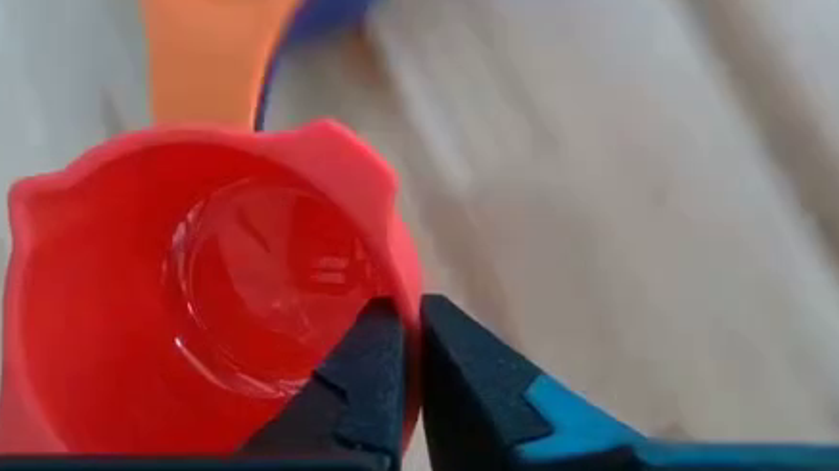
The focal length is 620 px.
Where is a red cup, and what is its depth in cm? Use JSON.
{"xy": [211, 242], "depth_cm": 13.4}
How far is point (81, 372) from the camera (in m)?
0.12
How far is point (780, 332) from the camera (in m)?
0.18
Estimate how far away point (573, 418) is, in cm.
6.5
